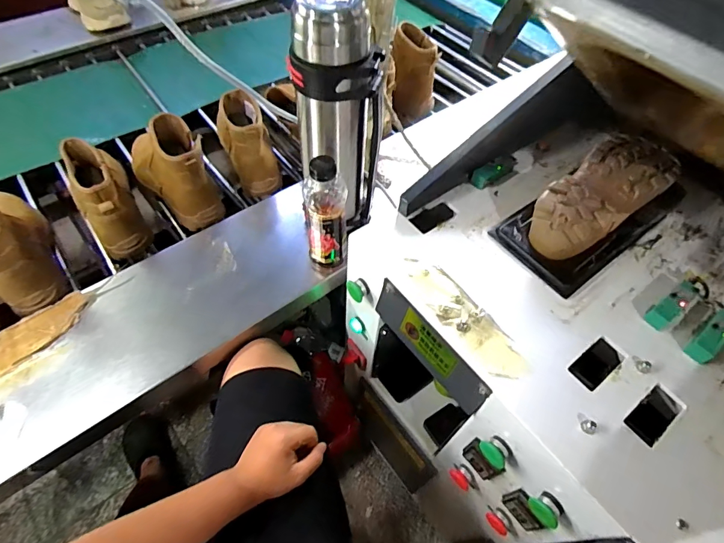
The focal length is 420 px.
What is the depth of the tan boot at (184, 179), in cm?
79.3
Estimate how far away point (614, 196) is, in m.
0.587
